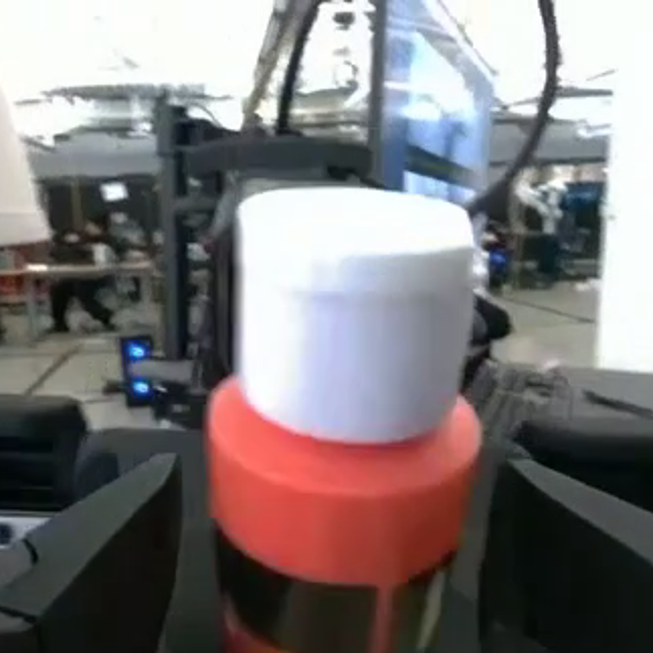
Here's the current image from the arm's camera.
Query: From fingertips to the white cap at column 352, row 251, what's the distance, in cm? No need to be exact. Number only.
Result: 6
